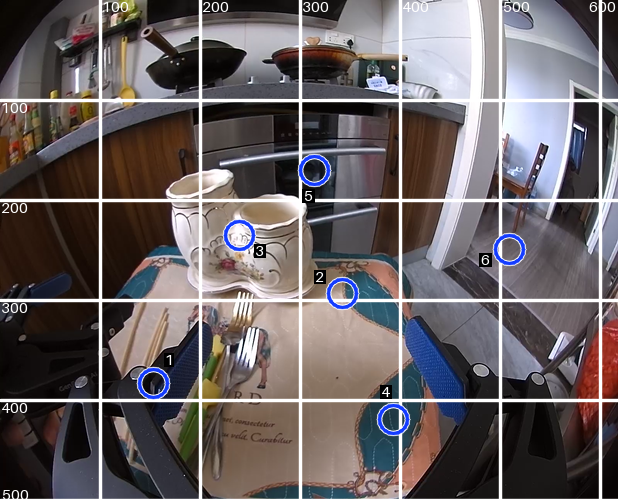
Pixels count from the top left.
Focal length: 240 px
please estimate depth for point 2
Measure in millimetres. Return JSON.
{"value_mm": 310}
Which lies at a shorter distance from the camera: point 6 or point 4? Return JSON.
{"value": "point 4"}
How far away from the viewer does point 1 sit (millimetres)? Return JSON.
{"value_mm": 61}
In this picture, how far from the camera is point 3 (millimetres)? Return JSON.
{"value_mm": 248}
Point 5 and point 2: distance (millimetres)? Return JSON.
{"value_mm": 453}
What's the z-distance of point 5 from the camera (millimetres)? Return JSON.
{"value_mm": 653}
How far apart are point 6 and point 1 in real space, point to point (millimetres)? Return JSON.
{"value_mm": 2010}
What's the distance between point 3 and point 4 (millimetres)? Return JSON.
{"value_mm": 242}
